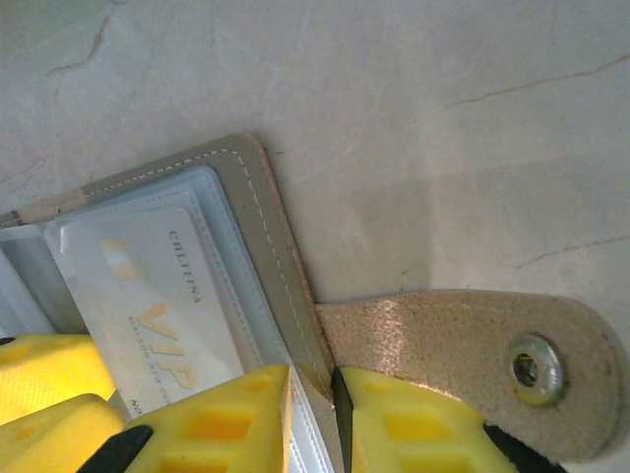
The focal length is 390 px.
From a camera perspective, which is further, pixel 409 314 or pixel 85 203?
pixel 85 203

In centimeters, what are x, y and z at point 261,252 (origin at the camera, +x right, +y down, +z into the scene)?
(-1.0, 0.3, 8.3)

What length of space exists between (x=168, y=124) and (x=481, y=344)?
80 millimetres

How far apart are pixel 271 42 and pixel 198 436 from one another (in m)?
0.071

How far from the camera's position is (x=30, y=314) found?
0.453ft

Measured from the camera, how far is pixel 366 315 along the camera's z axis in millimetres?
81

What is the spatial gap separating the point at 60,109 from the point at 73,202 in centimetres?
2.5

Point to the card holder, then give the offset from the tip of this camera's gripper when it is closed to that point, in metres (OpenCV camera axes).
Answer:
[258,211], offset (-0.012, -0.041, -0.013)

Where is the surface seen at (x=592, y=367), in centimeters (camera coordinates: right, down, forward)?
(4.7, 2.1, 6.4)

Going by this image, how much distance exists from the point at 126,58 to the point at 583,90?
0.088 metres

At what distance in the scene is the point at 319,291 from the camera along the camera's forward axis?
85 millimetres

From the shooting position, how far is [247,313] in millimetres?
89

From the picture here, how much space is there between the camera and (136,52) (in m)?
0.085

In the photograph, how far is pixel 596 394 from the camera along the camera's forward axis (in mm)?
65

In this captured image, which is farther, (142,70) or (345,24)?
(142,70)

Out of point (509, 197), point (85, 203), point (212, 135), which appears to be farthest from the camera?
point (85, 203)

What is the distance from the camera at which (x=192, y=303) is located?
0.307 feet

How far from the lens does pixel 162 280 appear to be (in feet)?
0.310
